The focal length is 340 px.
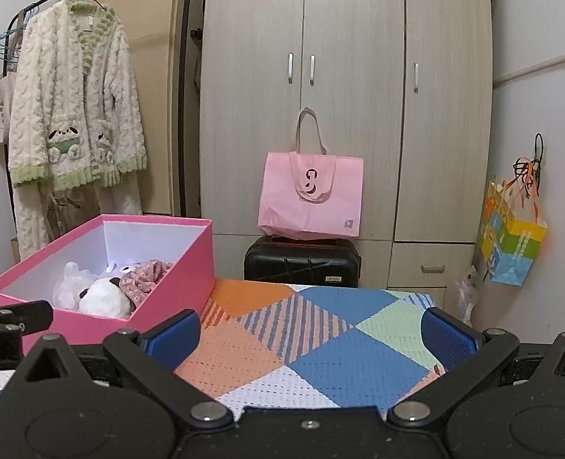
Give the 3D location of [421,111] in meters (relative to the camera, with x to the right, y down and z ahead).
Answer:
(0.475, -0.410, 1.074)

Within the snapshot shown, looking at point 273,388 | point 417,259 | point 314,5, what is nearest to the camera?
point 273,388

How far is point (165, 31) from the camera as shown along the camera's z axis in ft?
3.818

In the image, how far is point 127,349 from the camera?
7.7 centimetres

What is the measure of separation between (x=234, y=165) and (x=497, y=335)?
3.803 ft

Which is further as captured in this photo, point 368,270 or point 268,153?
point 368,270

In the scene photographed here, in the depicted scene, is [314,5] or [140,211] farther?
[140,211]

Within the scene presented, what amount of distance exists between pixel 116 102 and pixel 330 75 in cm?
77.6

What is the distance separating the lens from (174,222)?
1.716ft

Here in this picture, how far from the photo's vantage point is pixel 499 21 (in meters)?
0.946

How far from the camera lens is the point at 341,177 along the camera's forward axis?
106.8cm

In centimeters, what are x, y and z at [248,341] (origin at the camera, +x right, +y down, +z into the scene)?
(-4.3, 13.9, 41.3)

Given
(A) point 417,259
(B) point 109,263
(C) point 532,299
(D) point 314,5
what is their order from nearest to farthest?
(B) point 109,263, (C) point 532,299, (D) point 314,5, (A) point 417,259

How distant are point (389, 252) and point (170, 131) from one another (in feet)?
3.196

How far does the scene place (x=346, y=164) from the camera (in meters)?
1.073

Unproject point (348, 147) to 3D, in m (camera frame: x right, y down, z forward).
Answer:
(0.223, -0.278, 1.135)

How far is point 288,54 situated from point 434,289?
3.417 feet

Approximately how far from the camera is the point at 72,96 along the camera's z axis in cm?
90.3

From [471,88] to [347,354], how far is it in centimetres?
108.9

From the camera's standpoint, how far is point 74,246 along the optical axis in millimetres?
453

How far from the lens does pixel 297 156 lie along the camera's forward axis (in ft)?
3.622

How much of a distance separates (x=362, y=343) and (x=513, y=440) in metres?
0.394

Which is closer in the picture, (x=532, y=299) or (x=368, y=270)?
(x=532, y=299)
